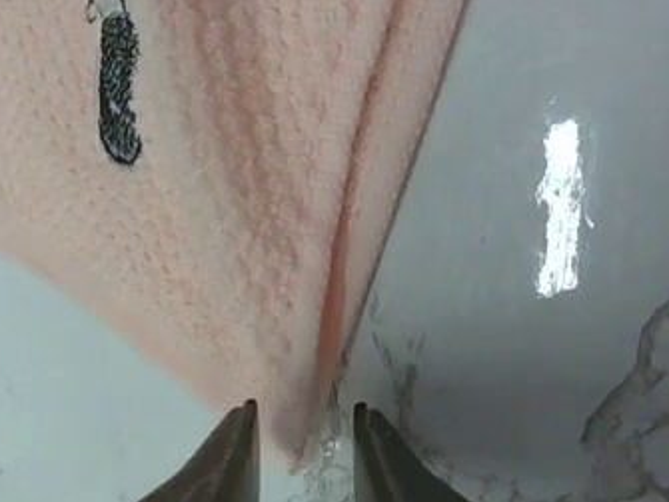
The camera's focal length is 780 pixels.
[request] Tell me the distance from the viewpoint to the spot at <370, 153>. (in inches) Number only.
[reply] 5.4
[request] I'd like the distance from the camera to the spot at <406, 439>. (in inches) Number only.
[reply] 5.7
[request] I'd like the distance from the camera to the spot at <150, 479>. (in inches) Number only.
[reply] 7.7
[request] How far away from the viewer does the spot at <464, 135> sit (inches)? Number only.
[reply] 5.1
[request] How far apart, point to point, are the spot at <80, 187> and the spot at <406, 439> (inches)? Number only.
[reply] 3.8
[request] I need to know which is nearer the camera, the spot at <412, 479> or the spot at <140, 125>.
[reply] spot at <412, 479>
